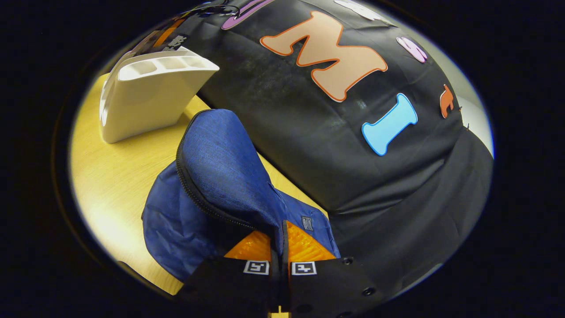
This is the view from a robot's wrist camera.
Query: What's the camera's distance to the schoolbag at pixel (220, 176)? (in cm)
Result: Roughly 9.9cm from the viewpoint.
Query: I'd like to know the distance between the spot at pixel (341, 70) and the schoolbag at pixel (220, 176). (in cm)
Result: About 48.1cm apart.
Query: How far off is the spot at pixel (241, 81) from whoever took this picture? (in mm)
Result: The depth is 396mm.
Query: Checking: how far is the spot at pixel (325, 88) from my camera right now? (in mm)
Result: That's 381mm.
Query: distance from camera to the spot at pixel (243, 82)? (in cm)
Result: Roughly 39.9cm.
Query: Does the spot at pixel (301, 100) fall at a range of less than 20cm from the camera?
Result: No
